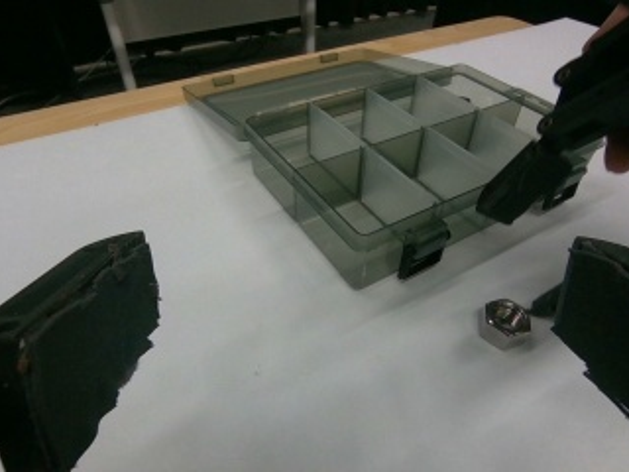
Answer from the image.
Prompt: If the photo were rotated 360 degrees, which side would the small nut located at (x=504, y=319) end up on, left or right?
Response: right

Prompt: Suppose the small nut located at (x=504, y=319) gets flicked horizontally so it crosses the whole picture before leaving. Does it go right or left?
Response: left

